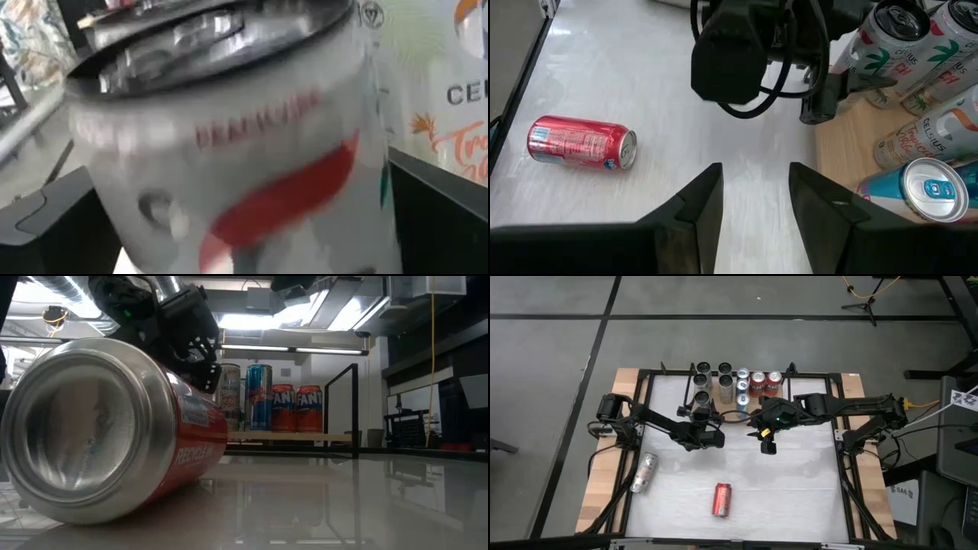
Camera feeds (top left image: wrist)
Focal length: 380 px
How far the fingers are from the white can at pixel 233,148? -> 2.2 in
